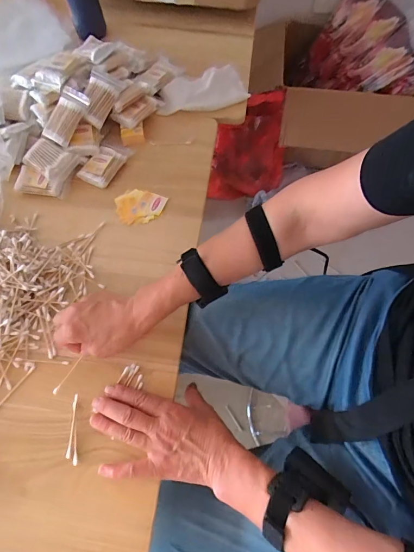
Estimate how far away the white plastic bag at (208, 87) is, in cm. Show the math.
Opposite edges: (157, 113), (247, 90)
Real span: about 18.2 cm
Span in the image = sqrt((247 - 157)^2 + (113 - 90)^2) = 93 px
Focal length: about 330 px
Distance = focal length * real span / span in the image = 330 * 18.2 / 93 = 64.6 cm
